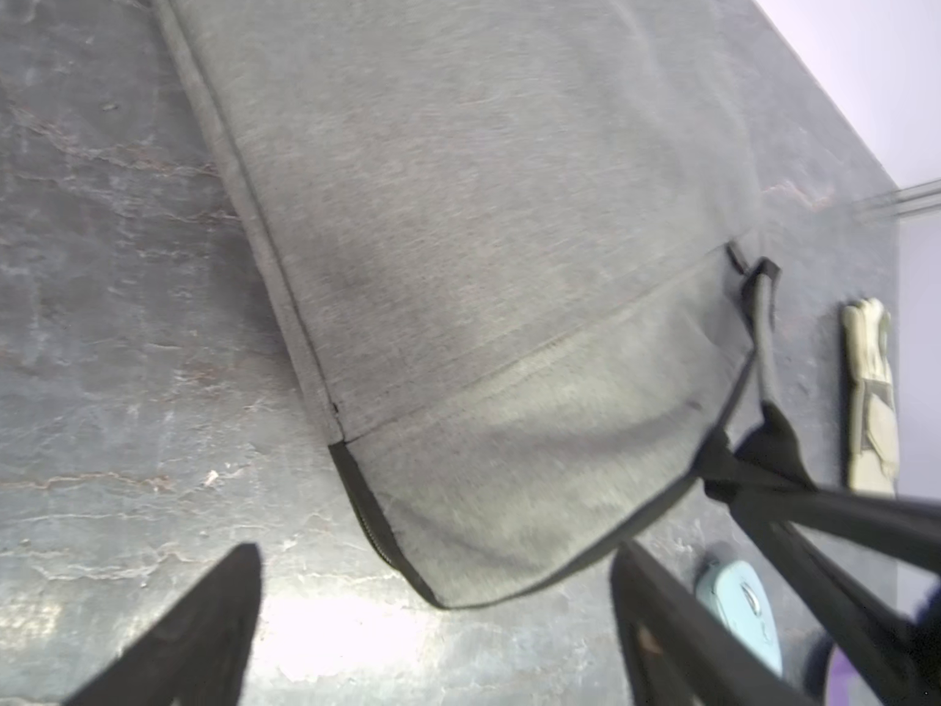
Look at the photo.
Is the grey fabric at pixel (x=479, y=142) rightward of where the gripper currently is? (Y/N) Y
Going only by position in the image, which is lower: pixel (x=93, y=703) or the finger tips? pixel (x=93, y=703)
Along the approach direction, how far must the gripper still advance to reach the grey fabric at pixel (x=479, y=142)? 12 centimetres
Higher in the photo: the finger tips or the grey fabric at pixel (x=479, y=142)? the grey fabric at pixel (x=479, y=142)
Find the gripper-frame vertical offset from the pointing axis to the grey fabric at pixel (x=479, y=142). up by 8 centimetres
